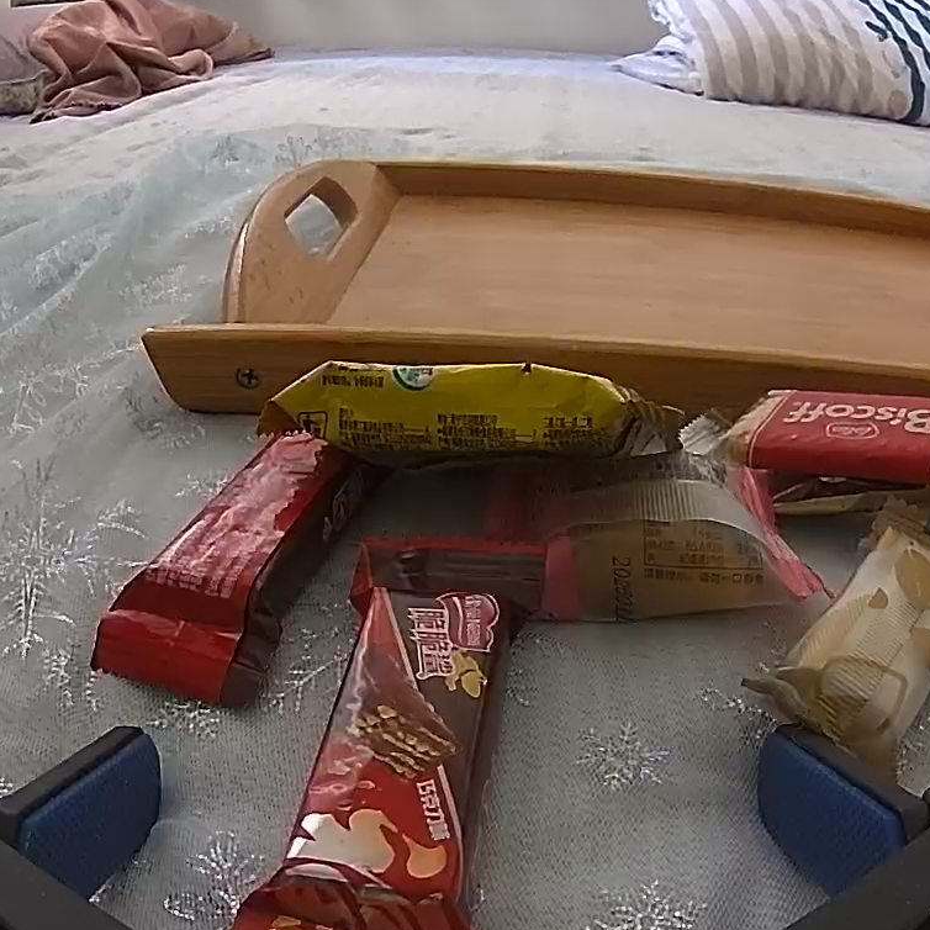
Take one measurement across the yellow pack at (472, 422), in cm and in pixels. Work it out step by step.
Real size ≈ 1.9 cm
Endpoints: (472, 364), (472, 461)
Size in the image = 461 − 364 = 97 px
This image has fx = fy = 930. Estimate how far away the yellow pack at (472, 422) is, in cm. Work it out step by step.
Depth = focal length × real size ÷ size in the image = 930 × 1.9 ÷ 97 = 18.2 cm
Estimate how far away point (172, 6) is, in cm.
130.9
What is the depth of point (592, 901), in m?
0.125
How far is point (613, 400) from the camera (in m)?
0.170
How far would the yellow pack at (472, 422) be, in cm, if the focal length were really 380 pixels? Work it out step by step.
Depth = focal length × real size ÷ size in the image = 380 × 1.9 ÷ 97 = 7.4 cm
